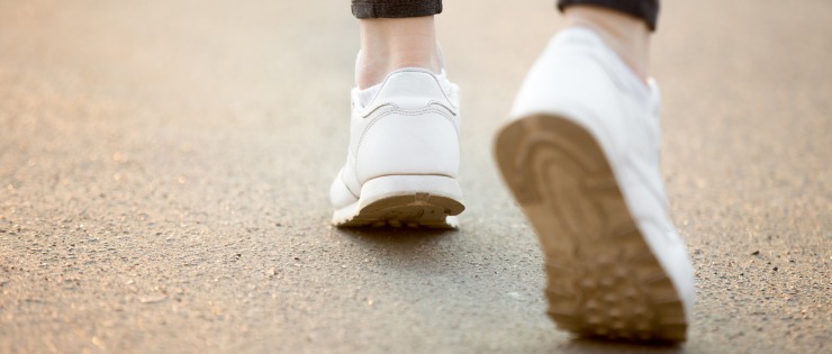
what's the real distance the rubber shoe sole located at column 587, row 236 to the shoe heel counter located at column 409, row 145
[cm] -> approx 26 centimeters
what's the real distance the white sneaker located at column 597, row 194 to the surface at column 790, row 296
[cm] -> approx 28 centimeters
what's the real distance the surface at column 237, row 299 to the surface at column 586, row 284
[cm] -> approx 27 centimeters
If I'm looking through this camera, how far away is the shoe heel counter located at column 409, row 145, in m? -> That's 1.13 meters.
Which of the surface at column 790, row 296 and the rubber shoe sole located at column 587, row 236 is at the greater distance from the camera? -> The surface at column 790, row 296 is deeper.
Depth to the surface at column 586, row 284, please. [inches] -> It's 36 inches away.
